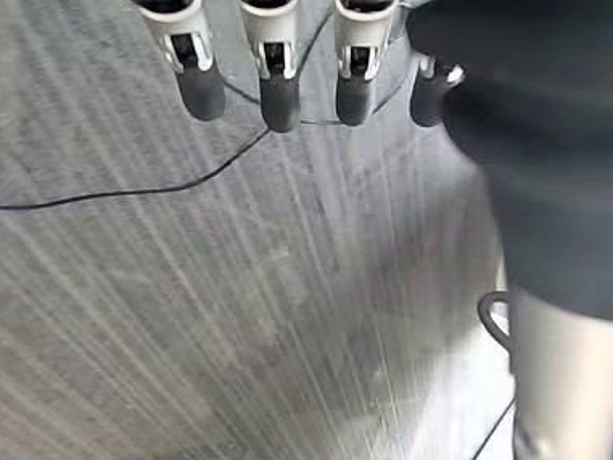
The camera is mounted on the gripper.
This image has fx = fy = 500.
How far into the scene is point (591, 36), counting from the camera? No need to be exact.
4 cm.
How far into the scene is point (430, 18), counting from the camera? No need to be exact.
5 cm.
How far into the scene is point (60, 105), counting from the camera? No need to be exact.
74 cm.
